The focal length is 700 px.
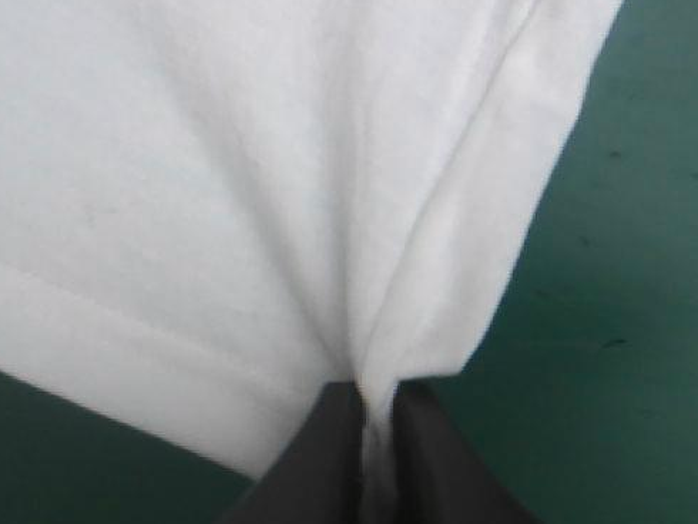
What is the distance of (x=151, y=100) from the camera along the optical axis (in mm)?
152

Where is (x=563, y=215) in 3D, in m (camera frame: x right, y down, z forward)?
(0.046, -0.010, 0.150)

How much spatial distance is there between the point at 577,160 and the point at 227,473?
10.9 centimetres

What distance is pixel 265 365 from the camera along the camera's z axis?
15.2 centimetres

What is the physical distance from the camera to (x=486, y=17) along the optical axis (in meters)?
0.139

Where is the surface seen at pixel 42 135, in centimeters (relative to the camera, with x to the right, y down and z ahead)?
(-6.6, -2.7, 15.4)

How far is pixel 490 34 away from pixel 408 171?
0.105 feet

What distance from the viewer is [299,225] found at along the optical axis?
0.144 m

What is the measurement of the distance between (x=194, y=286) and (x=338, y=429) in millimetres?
63

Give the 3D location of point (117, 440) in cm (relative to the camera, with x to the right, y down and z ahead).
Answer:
(-5.7, 4.4, 17.6)

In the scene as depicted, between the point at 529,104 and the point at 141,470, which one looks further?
the point at 141,470

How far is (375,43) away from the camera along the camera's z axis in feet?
0.460

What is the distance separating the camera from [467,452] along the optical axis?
0.311 ft

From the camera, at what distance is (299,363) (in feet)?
0.491

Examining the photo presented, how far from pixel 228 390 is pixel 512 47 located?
0.302ft

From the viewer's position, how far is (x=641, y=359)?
0.152 m

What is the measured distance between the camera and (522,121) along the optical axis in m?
0.137

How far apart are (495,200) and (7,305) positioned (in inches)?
4.16
